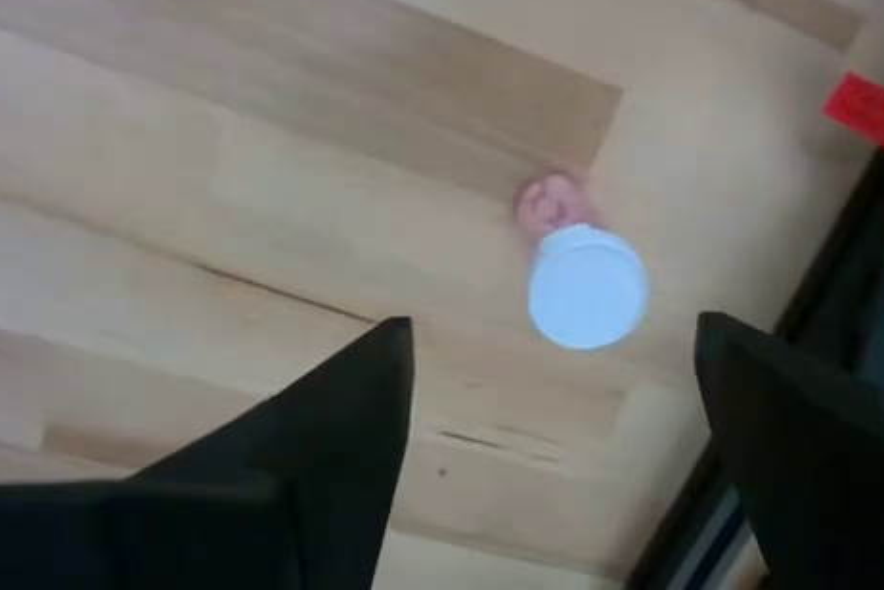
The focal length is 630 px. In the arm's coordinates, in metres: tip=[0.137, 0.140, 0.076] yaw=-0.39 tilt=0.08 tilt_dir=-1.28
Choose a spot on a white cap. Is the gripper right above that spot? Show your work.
White cap: pixel (586, 276)
Where the gripper would land: (550, 273)
Gap right in the image: about 0.008 m
Gap up in the image: about -0.002 m
Image right, in the arm's axes = (cos(yaw), sin(yaw)) = (cos(-0.39), sin(-0.39)) = (0.925, -0.380)
Image up, in the arm's axes = (-sin(yaw), cos(yaw)) = (0.380, 0.925)
Move = gap right * image right + gap up * image up = 0.008 * (0.925, -0.380) + (-0.002) * (0.380, 0.925) = (0.007, -0.005) m
Target = tip + move = (0.137, 0.140) + (0.007, -0.005) = (0.144, 0.135) m
Distance to move = sqrt(0.007^2 + (-0.005)^2) = 0.009 m
Lined up (within 0.02 m)? 0.009 < 0.02, so yes
